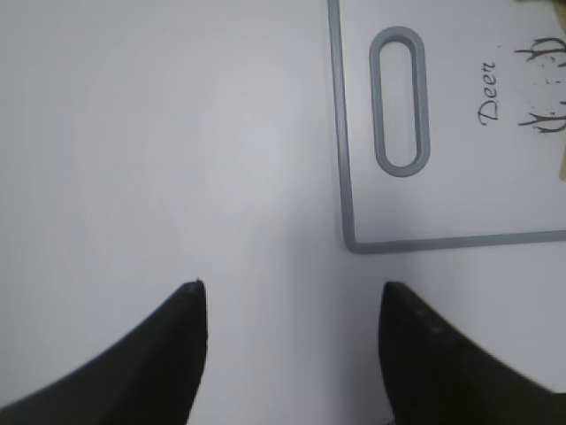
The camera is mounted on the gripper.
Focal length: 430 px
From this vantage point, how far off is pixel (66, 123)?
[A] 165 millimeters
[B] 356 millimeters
B

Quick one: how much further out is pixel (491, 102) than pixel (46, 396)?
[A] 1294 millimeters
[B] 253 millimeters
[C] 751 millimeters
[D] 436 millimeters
B

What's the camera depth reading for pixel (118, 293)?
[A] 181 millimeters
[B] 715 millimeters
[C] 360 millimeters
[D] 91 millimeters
C

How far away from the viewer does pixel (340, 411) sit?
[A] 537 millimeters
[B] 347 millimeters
B

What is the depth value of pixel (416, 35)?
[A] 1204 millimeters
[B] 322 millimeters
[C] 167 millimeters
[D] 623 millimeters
B

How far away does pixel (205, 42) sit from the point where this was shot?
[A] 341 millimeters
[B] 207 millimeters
A

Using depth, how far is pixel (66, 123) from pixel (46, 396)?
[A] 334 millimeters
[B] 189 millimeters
A

